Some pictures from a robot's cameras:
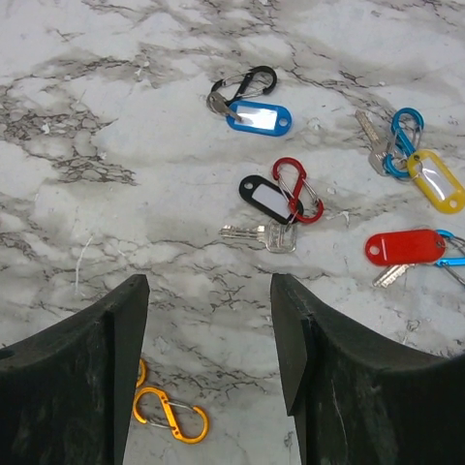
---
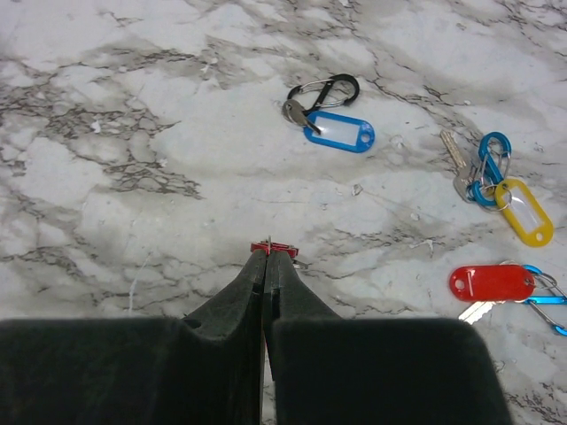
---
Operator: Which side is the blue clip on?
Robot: right
